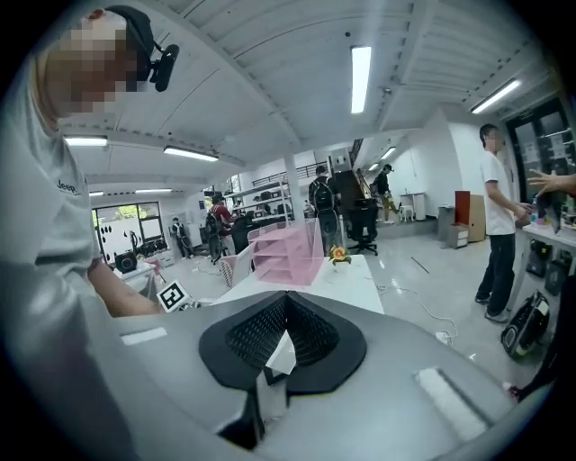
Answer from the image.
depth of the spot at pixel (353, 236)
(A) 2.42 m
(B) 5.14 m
(A) 2.42 m
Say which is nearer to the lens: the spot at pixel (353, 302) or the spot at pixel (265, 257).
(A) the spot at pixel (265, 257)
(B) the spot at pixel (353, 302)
(B) the spot at pixel (353, 302)
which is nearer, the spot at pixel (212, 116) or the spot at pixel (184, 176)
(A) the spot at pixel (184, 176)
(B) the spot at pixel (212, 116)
(B) the spot at pixel (212, 116)
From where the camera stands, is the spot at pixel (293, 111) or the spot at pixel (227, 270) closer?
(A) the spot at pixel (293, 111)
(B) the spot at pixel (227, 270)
(B) the spot at pixel (227, 270)
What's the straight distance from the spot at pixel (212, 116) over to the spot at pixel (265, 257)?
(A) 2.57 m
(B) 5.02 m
(A) 2.57 m
